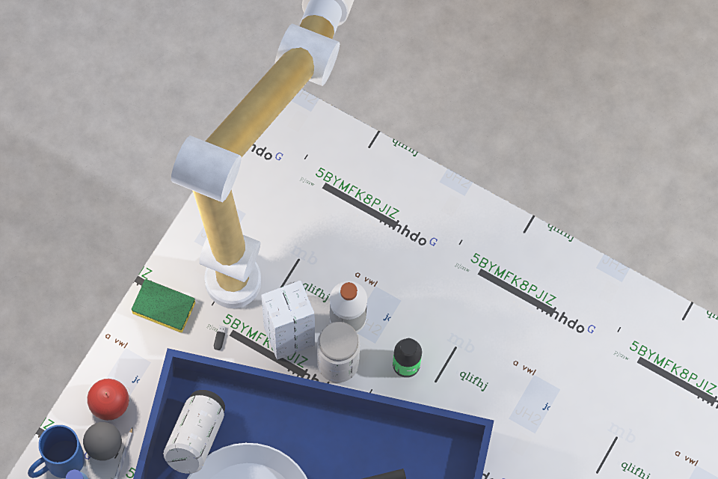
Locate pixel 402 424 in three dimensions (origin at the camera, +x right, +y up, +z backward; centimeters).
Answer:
(7.9, -33.5, -418.8)

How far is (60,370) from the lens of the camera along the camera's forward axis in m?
5.180

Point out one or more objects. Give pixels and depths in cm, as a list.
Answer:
- plug [219, 337]: 423.0 cm
- ball [102, 441]: 410.2 cm

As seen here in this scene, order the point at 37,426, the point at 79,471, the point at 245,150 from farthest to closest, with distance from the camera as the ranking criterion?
the point at 37,426
the point at 79,471
the point at 245,150

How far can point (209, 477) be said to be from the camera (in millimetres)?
4141

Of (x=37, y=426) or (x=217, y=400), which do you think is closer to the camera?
(x=217, y=400)

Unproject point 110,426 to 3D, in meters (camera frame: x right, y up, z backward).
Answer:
(-0.443, -0.334, -4.122)

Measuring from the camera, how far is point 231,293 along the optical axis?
4.231 m

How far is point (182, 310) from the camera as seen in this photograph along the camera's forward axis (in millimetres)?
4229

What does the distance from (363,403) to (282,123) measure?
579 millimetres

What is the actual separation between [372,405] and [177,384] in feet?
1.176

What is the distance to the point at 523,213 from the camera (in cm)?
432.8

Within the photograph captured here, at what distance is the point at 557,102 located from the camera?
17.754ft

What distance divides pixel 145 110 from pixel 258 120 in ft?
5.714

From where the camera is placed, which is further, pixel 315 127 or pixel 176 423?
pixel 315 127

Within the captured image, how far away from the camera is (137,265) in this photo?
17.270ft

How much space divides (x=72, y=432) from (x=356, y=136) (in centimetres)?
79.0

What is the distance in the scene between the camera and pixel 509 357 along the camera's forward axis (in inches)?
166.76
